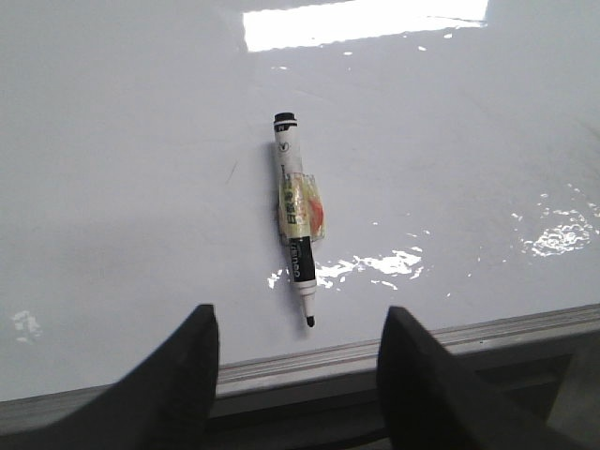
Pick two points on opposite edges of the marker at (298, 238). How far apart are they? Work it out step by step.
Physical span ~ 13.8 cm
Opposite edges: (281, 114), (310, 326)
Span in pixels = sqrt((310 - 281)**2 + (326 - 114)**2) = 214 px
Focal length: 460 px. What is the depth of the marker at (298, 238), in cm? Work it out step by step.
Depth = focal length * physical span / span in pixels = 460 * 13.8 / 214 = 29.7 cm
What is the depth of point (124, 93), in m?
0.308
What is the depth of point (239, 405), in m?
0.294
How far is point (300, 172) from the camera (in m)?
0.296
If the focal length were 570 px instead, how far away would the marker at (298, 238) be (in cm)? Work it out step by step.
Depth = focal length * physical span / span in pixels = 570 * 13.8 / 214 = 36.8 cm
